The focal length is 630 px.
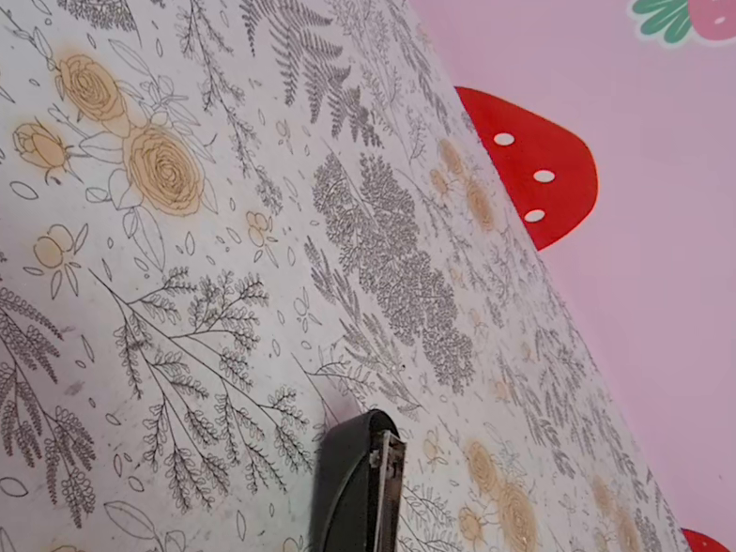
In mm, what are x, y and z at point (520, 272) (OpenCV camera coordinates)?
(111, 2, 534)

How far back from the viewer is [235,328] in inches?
10.14

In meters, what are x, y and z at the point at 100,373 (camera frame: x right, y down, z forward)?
(-0.091, 0.031, 0.197)

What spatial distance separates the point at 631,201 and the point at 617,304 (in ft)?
0.282

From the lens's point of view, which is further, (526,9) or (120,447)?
(526,9)

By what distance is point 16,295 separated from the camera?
0.183m

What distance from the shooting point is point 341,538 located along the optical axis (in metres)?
0.240

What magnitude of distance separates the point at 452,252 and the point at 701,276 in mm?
250

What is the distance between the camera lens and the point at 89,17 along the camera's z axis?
25.4 cm

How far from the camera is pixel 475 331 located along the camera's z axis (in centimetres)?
43.6

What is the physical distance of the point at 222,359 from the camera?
0.246m

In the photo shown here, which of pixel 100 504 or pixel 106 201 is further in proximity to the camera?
pixel 106 201

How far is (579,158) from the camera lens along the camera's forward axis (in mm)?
585

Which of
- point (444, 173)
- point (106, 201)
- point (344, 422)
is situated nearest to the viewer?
point (106, 201)

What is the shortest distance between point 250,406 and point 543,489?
0.840 ft

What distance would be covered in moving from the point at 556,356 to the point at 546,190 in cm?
14.4

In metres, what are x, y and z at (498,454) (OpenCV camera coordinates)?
(0.074, 0.104, 0.401)

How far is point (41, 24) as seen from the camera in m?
0.232

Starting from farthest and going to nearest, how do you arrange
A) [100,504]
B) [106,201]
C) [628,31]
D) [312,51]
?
[628,31], [312,51], [106,201], [100,504]

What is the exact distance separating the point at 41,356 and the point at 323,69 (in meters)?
0.264

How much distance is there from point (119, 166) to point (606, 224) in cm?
46.0

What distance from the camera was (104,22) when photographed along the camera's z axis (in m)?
0.260

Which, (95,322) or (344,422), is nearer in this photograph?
(95,322)
